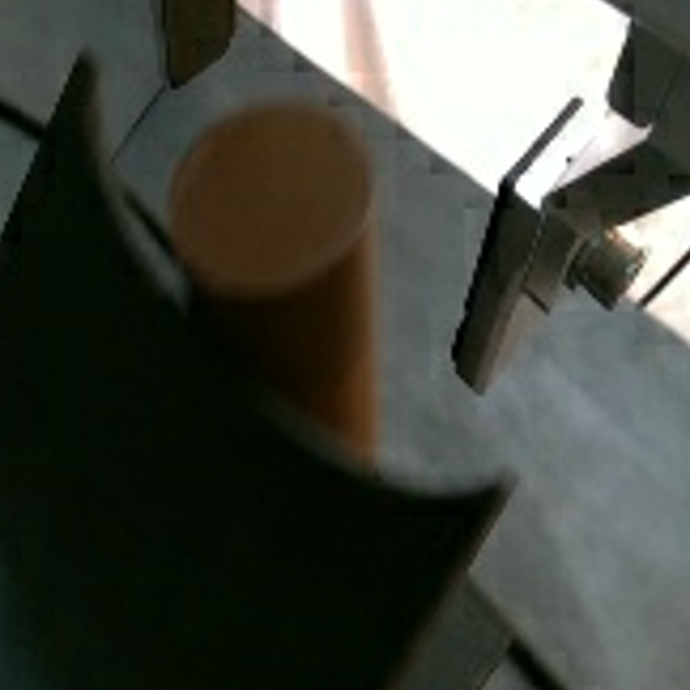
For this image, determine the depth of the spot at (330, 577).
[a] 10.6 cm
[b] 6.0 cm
a
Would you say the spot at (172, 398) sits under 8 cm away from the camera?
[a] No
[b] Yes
a
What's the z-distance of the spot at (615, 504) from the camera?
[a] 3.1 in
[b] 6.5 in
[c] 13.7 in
c
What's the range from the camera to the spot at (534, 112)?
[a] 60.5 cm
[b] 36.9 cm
a
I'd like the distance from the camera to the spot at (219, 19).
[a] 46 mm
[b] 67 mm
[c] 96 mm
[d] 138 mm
d
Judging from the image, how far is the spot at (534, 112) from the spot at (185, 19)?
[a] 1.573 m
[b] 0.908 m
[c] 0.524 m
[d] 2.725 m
c
